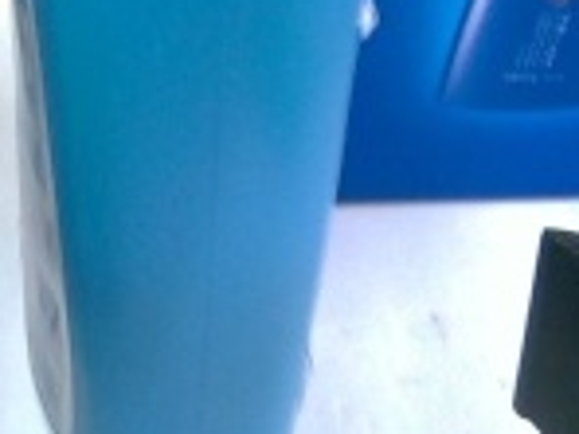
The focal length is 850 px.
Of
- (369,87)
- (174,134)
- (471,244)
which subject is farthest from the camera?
(471,244)

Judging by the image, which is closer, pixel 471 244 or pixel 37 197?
pixel 37 197

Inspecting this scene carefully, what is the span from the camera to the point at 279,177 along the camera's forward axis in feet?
0.335

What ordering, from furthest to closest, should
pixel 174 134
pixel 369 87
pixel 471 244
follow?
pixel 471 244 → pixel 369 87 → pixel 174 134

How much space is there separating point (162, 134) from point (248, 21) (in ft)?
0.050

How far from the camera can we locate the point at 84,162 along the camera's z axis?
0.094 m

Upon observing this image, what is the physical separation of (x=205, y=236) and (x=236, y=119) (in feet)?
0.054

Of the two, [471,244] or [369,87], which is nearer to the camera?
[369,87]

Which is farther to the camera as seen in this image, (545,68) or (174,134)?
(545,68)

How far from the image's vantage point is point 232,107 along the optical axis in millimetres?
93

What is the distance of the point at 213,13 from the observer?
0.086 m

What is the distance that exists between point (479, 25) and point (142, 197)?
0.235 meters

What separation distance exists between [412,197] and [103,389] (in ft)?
0.831

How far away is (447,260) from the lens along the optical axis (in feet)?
1.101

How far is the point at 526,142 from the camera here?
348 mm

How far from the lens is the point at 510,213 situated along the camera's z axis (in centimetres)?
36.3

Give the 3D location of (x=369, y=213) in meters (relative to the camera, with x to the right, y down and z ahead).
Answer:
(0.030, -0.001, 0.353)

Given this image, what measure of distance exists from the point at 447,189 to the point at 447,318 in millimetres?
66

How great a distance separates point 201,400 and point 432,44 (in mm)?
218

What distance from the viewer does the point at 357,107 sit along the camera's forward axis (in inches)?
12.79

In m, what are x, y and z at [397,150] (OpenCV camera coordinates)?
(0.039, -0.025, 0.340)

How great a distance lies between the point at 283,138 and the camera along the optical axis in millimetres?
99

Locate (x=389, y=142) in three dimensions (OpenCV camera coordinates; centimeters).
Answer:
(3.6, -2.8, 33.8)
